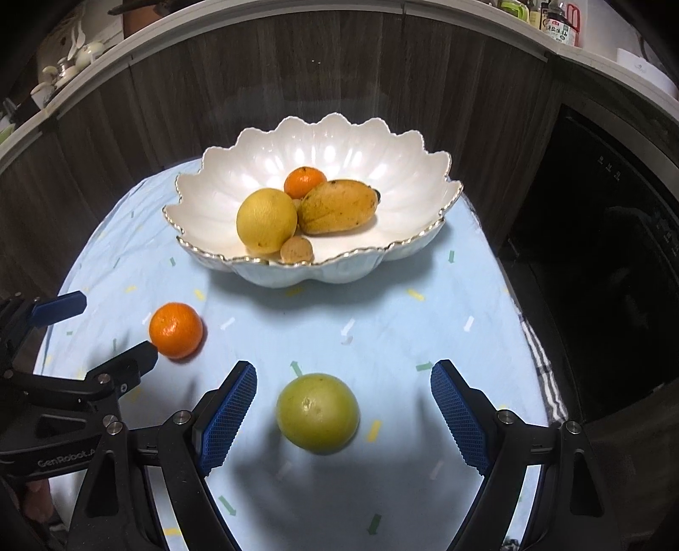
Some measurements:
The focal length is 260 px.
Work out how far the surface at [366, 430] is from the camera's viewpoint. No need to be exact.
approximately 0.15 metres
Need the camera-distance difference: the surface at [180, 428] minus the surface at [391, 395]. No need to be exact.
approximately -0.10 metres
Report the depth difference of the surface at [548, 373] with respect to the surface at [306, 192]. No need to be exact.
approximately -0.08 metres
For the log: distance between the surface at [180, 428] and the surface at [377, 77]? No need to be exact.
approximately 0.59 metres
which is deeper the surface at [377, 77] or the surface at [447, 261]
the surface at [377, 77]
